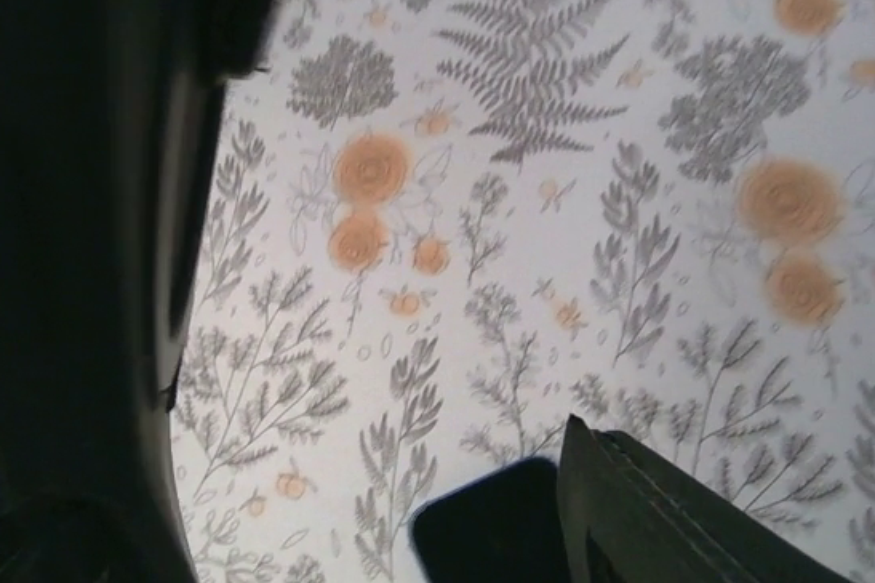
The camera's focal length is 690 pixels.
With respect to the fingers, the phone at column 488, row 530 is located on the right.
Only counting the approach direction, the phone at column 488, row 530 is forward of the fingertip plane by 5 in.
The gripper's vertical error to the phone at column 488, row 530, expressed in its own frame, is 6 in down.
